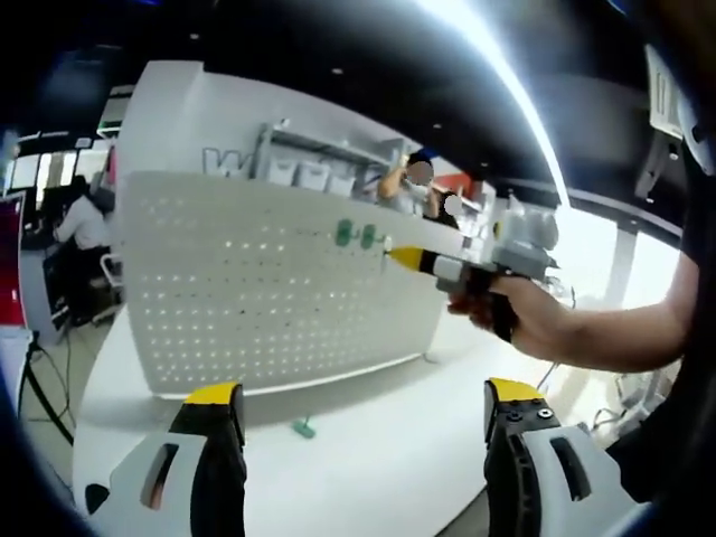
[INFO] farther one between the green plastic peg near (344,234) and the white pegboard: green plastic peg
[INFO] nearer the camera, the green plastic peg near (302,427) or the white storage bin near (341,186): green plastic peg
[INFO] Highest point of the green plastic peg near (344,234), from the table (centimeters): 33.3
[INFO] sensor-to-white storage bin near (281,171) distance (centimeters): 198.3
